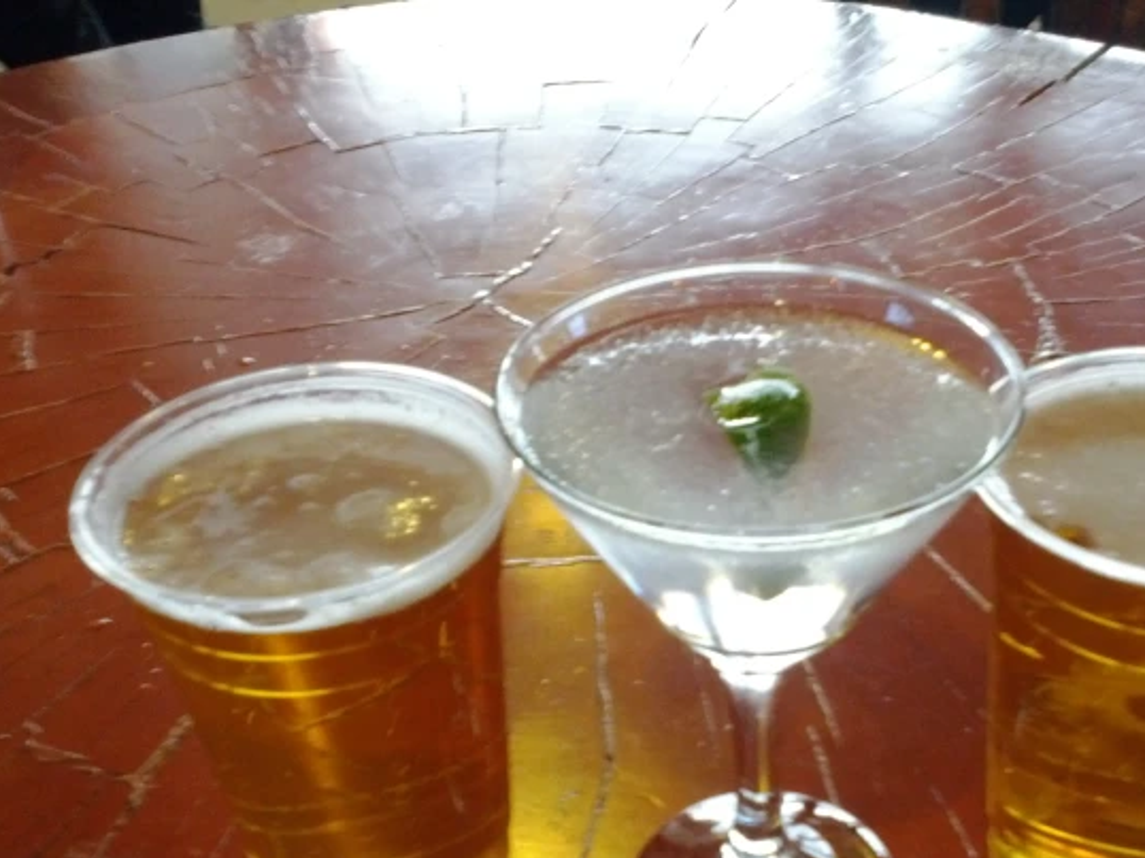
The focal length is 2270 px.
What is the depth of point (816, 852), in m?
0.56
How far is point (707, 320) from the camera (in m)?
0.55
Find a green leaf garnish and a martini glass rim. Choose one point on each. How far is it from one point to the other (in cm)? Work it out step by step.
Green leaf garnish: pixel (765, 420), depth ~ 48.3 cm
Martini glass rim: pixel (762, 531), depth ~ 44.2 cm
Gap across the image ~ 2.5 cm
Depth gap = 48.3 - 44.2 = 4.1 cm
Distance = sqrt(gap across the image**2 + depth gap**2) = sqrt(2.5**2 + 4.1**2) = 4.8 cm
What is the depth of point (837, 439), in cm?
50.0
